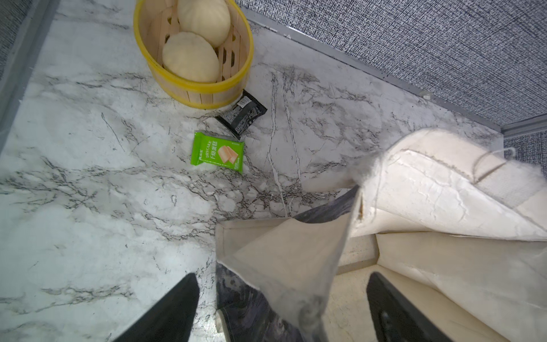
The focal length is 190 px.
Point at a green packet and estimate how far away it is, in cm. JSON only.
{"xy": [217, 151], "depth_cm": 30.9}
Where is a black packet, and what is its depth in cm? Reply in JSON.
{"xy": [238, 118], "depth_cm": 31.7}
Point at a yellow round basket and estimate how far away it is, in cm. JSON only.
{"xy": [154, 18], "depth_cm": 27.4}
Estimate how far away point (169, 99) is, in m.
0.31
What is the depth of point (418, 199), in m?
0.19
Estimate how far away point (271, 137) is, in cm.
35.8
